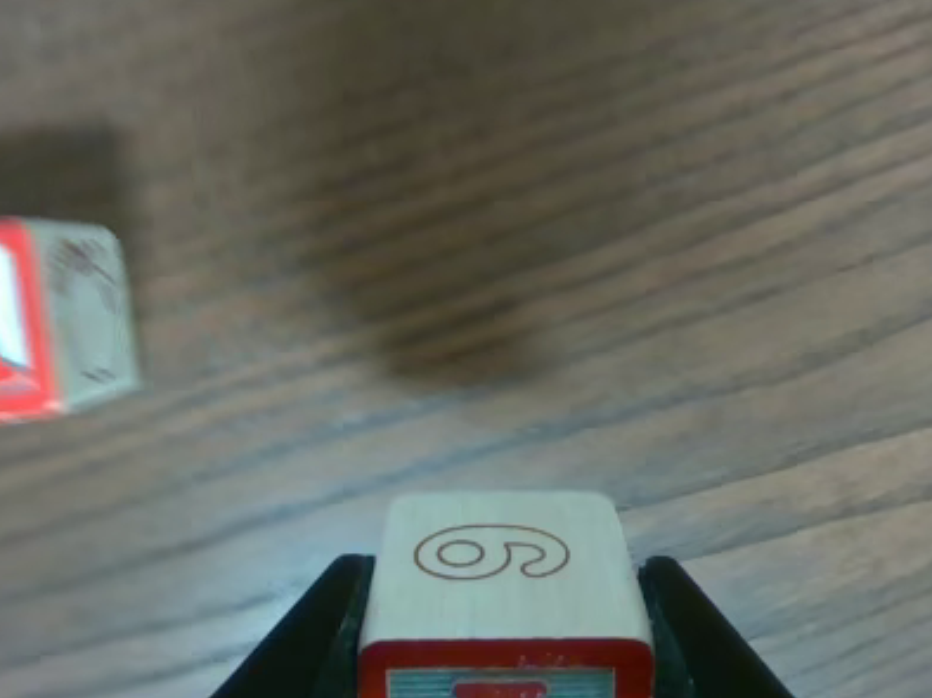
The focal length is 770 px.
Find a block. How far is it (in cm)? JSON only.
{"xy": [507, 630], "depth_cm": 7.6}
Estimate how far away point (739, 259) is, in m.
0.153
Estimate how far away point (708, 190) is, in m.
0.152
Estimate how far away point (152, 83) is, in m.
0.144
